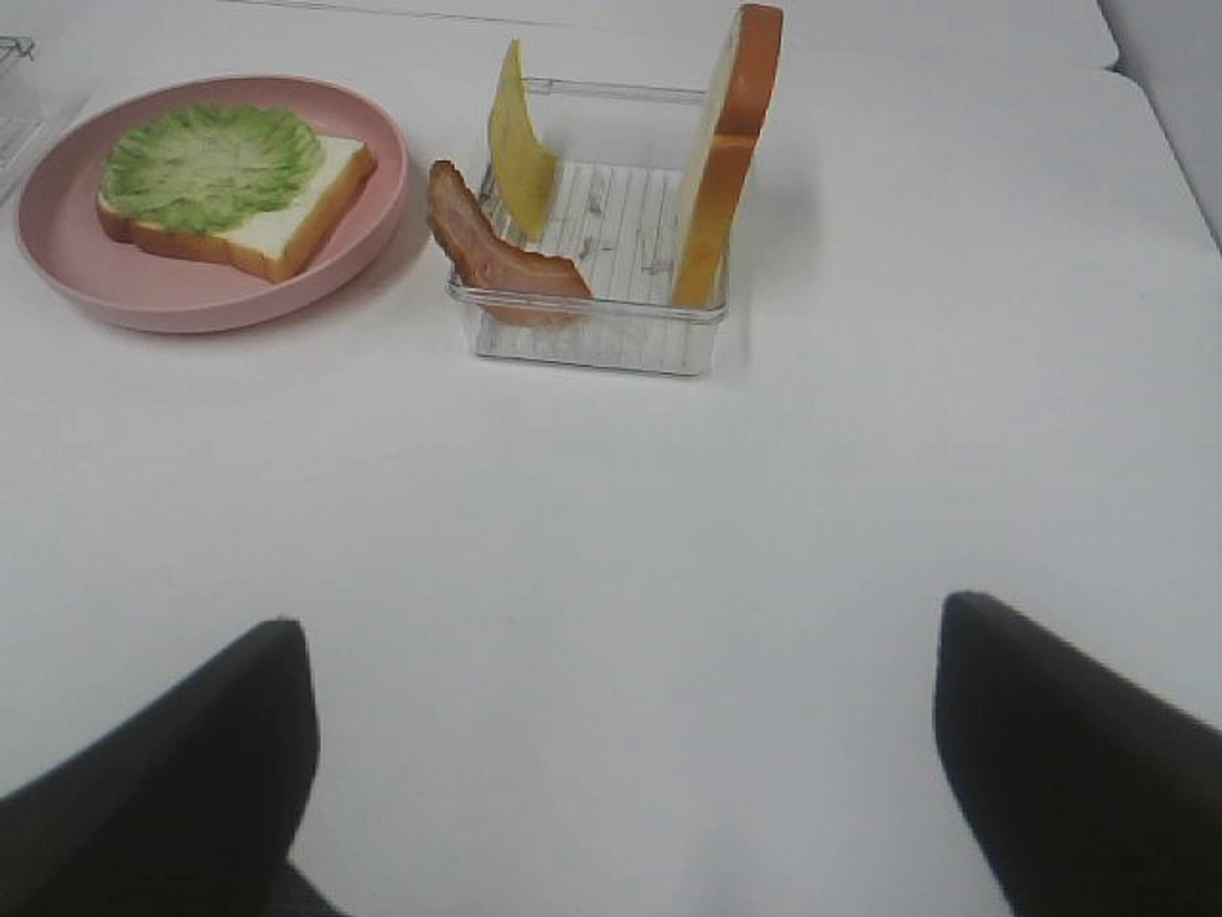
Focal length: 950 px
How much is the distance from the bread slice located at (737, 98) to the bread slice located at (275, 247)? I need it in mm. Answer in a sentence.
As the crow flies, the bread slice located at (737, 98) to the bread slice located at (275, 247) is 246 millimeters.
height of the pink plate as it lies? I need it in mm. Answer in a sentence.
In this pose, the height of the pink plate is 30 millimeters.
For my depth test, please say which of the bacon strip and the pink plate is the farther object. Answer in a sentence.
Between the pink plate and the bacon strip, the one that lies farther from the camera is the pink plate.
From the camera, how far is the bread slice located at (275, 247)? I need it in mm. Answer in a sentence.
The camera depth at the bread slice located at (275, 247) is 496 millimeters.
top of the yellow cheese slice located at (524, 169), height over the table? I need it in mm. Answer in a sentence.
The top of the yellow cheese slice located at (524, 169) is 65 millimeters above the table.
